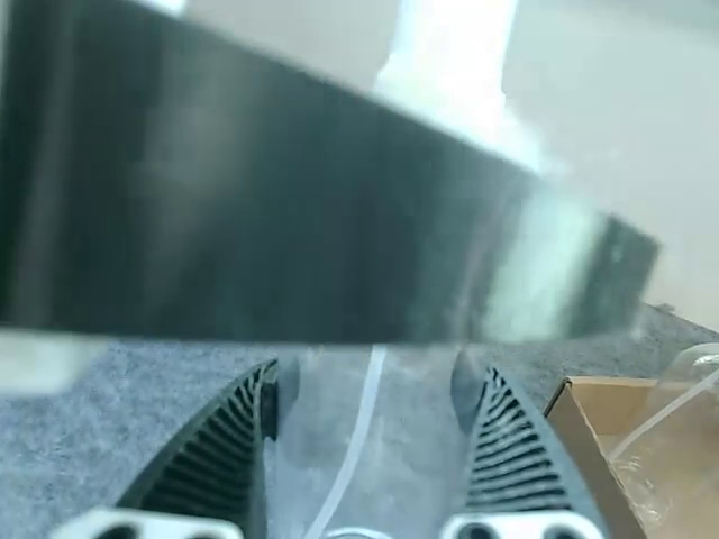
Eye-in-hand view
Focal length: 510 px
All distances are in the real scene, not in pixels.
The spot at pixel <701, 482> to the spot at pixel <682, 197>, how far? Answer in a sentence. The 3D distance between the spot at pixel <701, 482> and the spot at pixel <682, 197> comes to 0.217m.
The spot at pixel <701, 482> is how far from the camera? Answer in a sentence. The distance from the camera to the spot at pixel <701, 482> is 0.277m.
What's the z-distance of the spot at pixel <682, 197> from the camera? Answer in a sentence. Judging by eye, the spot at pixel <682, 197> is 0.394m from the camera.
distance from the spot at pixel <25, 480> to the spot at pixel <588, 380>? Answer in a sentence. Between the spot at pixel <25, 480> and the spot at pixel <588, 380>, the distance is 0.266m.
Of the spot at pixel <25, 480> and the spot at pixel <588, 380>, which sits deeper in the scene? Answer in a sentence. Checking the spot at pixel <25, 480> against the spot at pixel <588, 380>, the farther from the camera turns out to be the spot at pixel <588, 380>.
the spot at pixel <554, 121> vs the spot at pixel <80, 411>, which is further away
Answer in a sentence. For the spot at pixel <554, 121> versus the spot at pixel <80, 411>, the deeper object is the spot at pixel <554, 121>.
